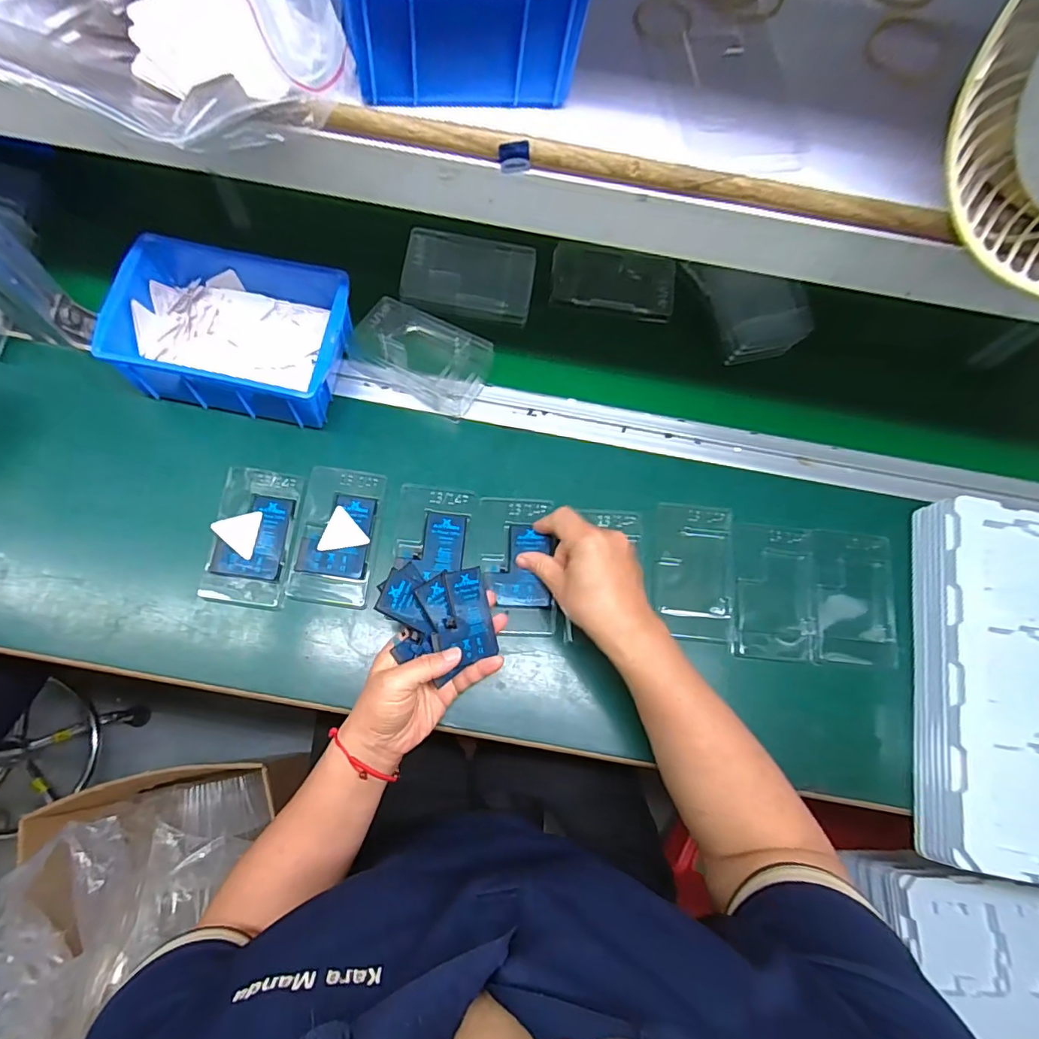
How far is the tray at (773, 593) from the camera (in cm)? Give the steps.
Edges: (773, 526), (773, 660)
Real size ≈ 12.6 cm
Apparent size = 660 − 526 = 134 px
Focal length ≈ 510 px
Depth = focal length × real size / apparent size = 510 × 12.6 / 134 = 48.0 cm
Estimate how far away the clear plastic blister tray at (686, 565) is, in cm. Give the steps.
Edges: (692, 506), (690, 639)
Real size ≈ 12.5 cm
Apparent size = √((692 − 690)² + (639 − 506)²) = 133 px
Depth = focal length × real size / apparent size = 510 × 12.5 / 133 = 47.9 cm
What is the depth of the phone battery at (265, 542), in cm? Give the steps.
Edges: (261, 494), (243, 578)
Real size ≈ 7.9 cm
Apparent size = √((261 − 243)² + (578 − 494)²) = 86 px
Depth = focal length × real size / apparent size = 510 × 7.9 / 86 = 46.8 cm
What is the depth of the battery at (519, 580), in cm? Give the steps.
Edges: (520, 524), (520, 608)
Real size ≈ 7.7 cm
Apparent size = 608 − 524 = 84 px
Depth = focal length × real size / apparent size = 510 × 7.7 / 84 = 46.8 cm
